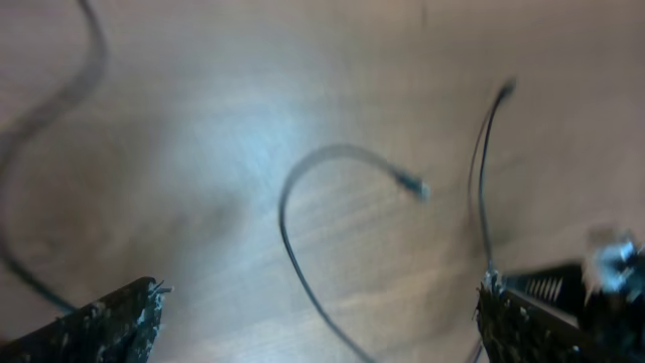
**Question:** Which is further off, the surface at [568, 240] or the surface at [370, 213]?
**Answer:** The surface at [568, 240].

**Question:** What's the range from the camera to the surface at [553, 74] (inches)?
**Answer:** 18.5 inches.

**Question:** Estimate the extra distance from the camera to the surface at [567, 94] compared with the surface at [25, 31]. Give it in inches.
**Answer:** 9.3 inches.

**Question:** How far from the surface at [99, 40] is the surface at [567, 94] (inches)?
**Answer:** 23.1 inches.

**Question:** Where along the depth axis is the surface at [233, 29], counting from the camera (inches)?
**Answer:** 11.9 inches.

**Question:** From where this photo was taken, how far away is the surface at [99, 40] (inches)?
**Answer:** 10.3 inches.

